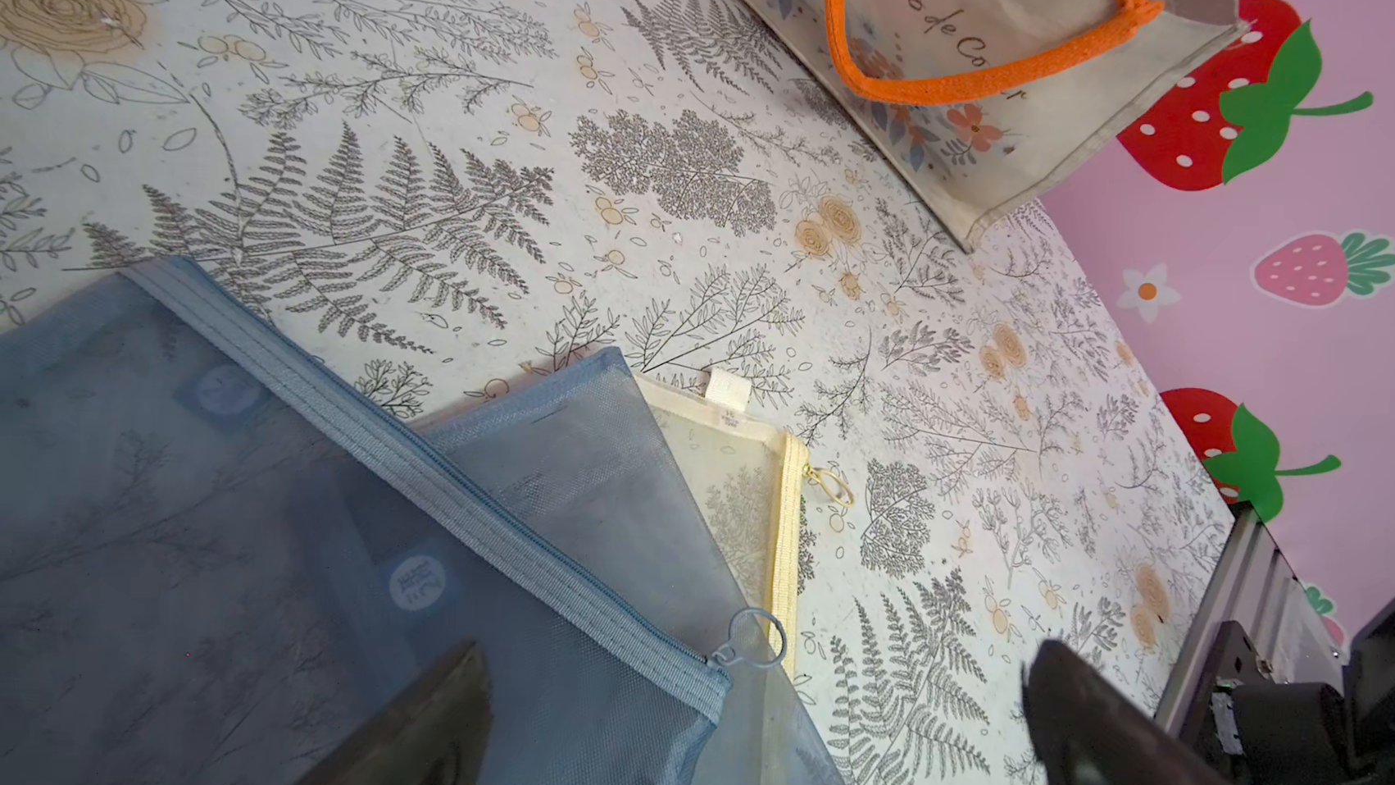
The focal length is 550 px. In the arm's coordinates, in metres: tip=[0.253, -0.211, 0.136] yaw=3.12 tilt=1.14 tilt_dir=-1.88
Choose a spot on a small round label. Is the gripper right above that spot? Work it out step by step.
Small round label: pixel (418, 581)
Spot straight below the gripper: (574, 703)
Offset right in the picture ~ -0.057 m
Offset up in the picture ~ 0.030 m
Picture right, in the arm's axes = (cos(yaw), sin(yaw)) = (cos(3.12), sin(3.12)) = (-1.000, 0.022)
Picture up, in the arm's axes = (-sin(yaw), cos(yaw)) = (-0.022, -1.000)
Move = offset right * picture right + offset up * picture up = -0.057 * (-1.000, 0.022) + 0.030 * (-0.022, -1.000) = (0.056, -0.031) m
New position = tip + move = (0.253, -0.211) + (0.056, -0.031) = (0.309, -0.242) m
Distance to move = sqrt(0.056**2 + (-0.031)**2) = 0.064 m
Lined up (within 0.02 m)? 0.064 >= 0.02, so no
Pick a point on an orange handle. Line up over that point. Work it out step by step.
Orange handle: pixel (975, 85)
Spot straight below the gripper: (574, 703)
Offset right in the picture ~ 0.155 m
Offset up in the picture ~ 0.299 m
Picture right, in the arm's axes = (cos(yaw), sin(yaw)) = (cos(3.12), sin(3.12)) = (-1.000, 0.022)
Picture up, in the arm's axes = (-sin(yaw), cos(yaw)) = (-0.022, -1.000)
Move = offset right * picture right + offset up * picture up = 0.155 * (-1.000, 0.022) + 0.299 * (-0.022, -1.000) = (-0.162, -0.296) m
New position = tip + move = (0.253, -0.211) + (-0.162, -0.296) = (0.091, -0.507) m
Distance to move = sqrt((-0.162)**2 + (-0.296)**2) = 0.337 m
Already lined up (within 0.02 m)? 0.337 >= 0.02, so no
